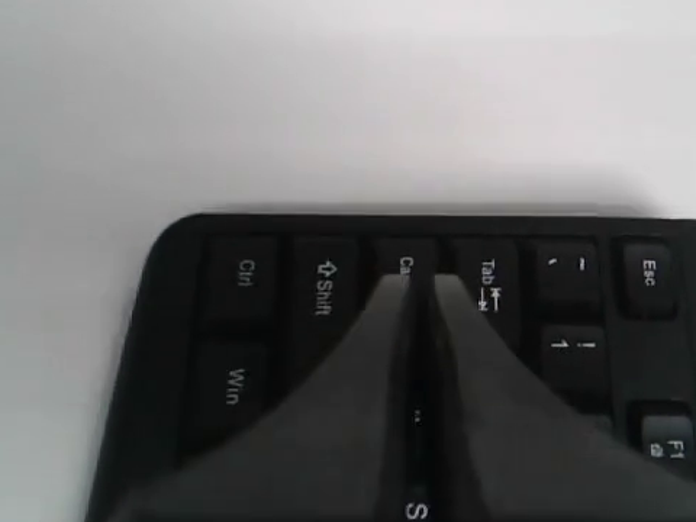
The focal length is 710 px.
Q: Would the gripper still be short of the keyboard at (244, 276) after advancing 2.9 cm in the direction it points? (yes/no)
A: Yes.
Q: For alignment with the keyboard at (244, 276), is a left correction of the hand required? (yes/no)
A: Yes.
